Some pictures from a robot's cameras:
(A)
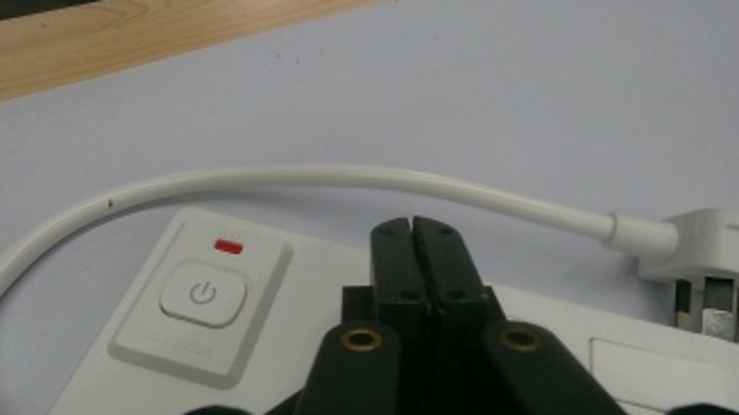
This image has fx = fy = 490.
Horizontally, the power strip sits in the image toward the left.
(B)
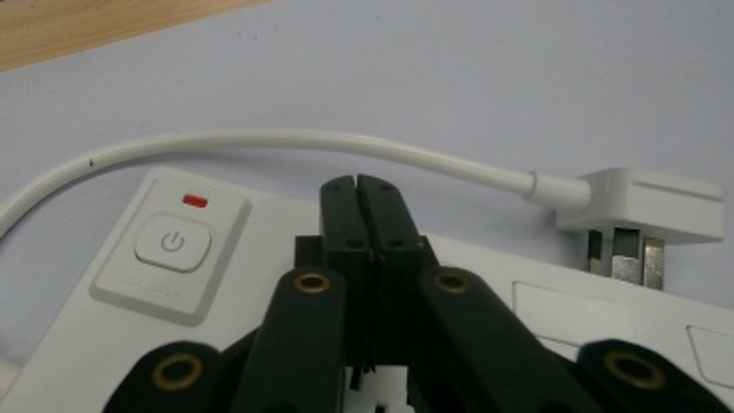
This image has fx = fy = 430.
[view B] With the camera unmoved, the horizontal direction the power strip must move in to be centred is right.
